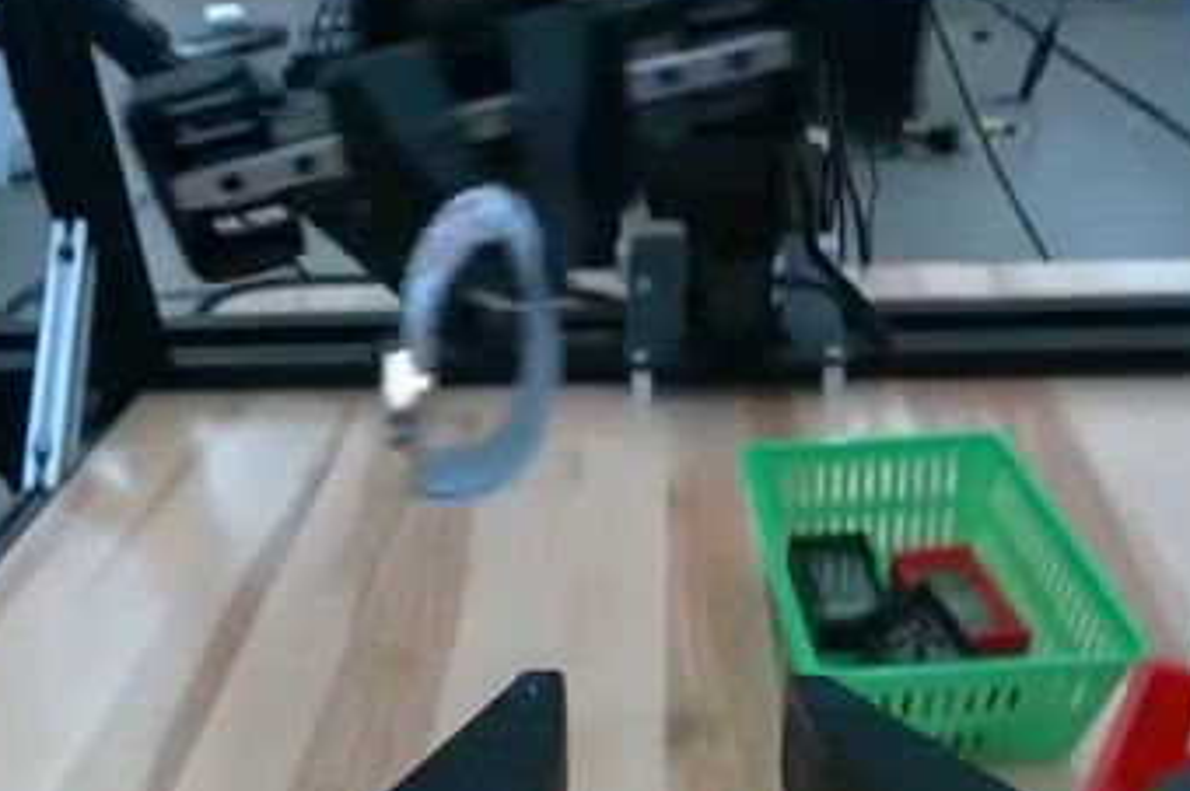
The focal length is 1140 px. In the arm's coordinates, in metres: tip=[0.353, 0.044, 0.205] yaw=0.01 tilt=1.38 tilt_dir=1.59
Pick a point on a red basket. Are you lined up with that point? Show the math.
Red basket: pixel (1170, 694)
Spot straight below the gripper: below the image
Error right in the image ≈ 0.168 m
Error up in the image ≈ 0.191 m
Image right, in the arm's axes = (cos(yaw), sin(yaw)) = (cos(0.01), sin(0.01)) = (1.000, 0.010)
Image up, in the arm's axes = (-sin(yaw), cos(yaw)) = (-0.010, 1.000)
Move = error right × image right + error up × image up = 0.168 × (1.000, 0.010) + 0.191 × (-0.010, 1.000) = (0.166, 0.193) m
Target = tip + move = (0.353, 0.044) + (0.166, 0.193) = (0.519, 0.237) m
Length of the move = √(0.166² + 0.193²) = 0.255 m
Lined up (within 0.02 m)? 0.255 ≥ 0.02, so no
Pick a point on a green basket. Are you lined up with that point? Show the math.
Green basket: pixel (936, 488)
Spot straight below the gripper: below the image
Error right in the image ≈ 0.137 m
Error up in the image ≈ 0.345 m
Image right, in the arm's axes = (cos(yaw), sin(yaw)) = (cos(0.01), sin(0.01)) = (1.000, 0.010)
Image up, in the arm's axes = (-sin(yaw), cos(yaw)) = (-0.010, 1.000)
Move = error right × image right + error up × image up = 0.137 × (1.000, 0.010) + 0.345 × (-0.010, 1.000) = (0.134, 0.346) m
Target = tip + move = (0.353, 0.044) + (0.134, 0.346) = (0.487, 0.390) m
Length of the move = √(0.134² + 0.346²) = 0.371 m
Lined up (within 0.02 m)? 0.371 ≥ 0.02, so no
